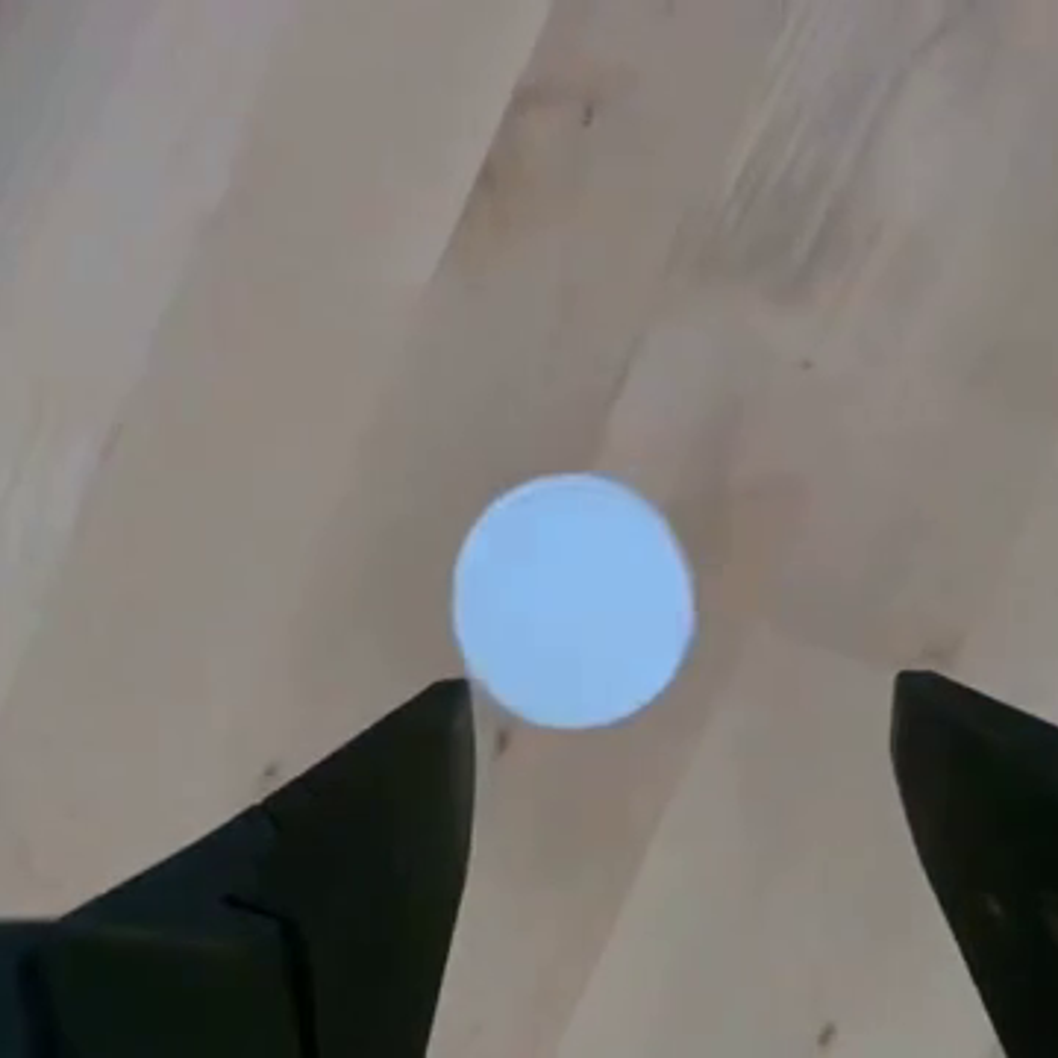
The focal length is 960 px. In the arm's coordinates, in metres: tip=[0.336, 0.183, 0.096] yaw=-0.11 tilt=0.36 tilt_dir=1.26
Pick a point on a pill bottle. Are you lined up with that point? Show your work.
Pill bottle: at (574, 603)
Going straight down, the gripper lands at: (647, 671)
Error right in the picture ≈ -0.010 m
Error up in the picture ≈ 0.010 m
Picture right, in the arm's axes = (cos(yaw), sin(yaw)) = (cos(-0.11), sin(-0.11)) = (0.994, -0.110)
Picture up, in the arm's axes = (-sin(yaw), cos(yaw)) = (0.110, 0.994)
Move = error right * picture right + error up * picture up = -0.010 * (0.994, -0.110) + 0.010 * (0.110, 0.994) = (-0.009, 0.011) m
Goal = tip + move = (0.336, 0.183) + (-0.009, 0.011) = (0.327, 0.194) m
Length of the move = sqrt((-0.009)^2 + 0.011^2) = 0.014 m
Lined up (within 0.02 m)? 0.014 < 0.02, so yes
